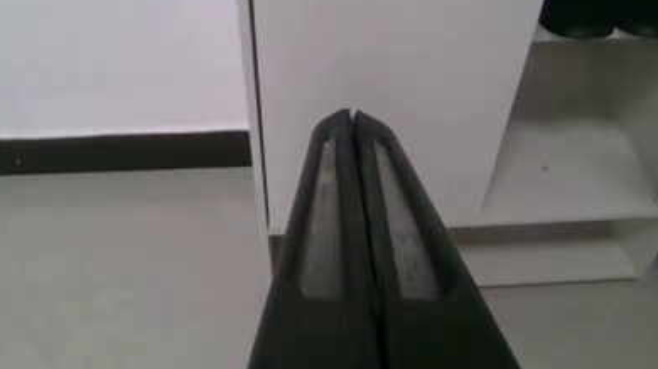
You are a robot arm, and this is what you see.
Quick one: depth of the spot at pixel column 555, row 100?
The depth of the spot at pixel column 555, row 100 is 73.4 cm.

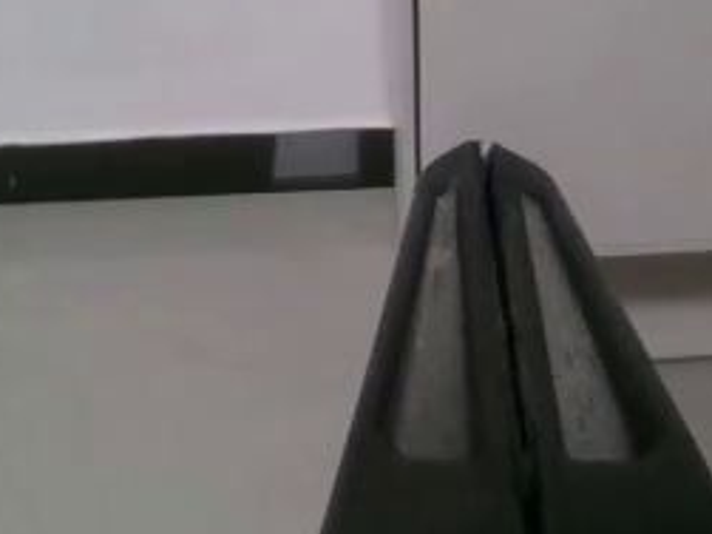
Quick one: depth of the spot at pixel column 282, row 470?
The depth of the spot at pixel column 282, row 470 is 69.7 cm.

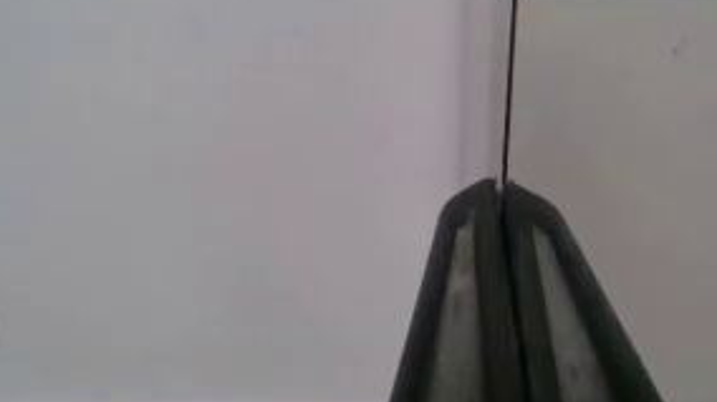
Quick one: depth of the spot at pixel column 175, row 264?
The depth of the spot at pixel column 175, row 264 is 82.5 cm.

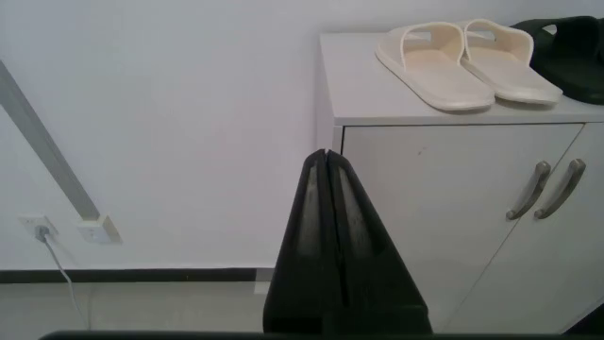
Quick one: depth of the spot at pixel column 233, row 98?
The depth of the spot at pixel column 233, row 98 is 54.5 cm.

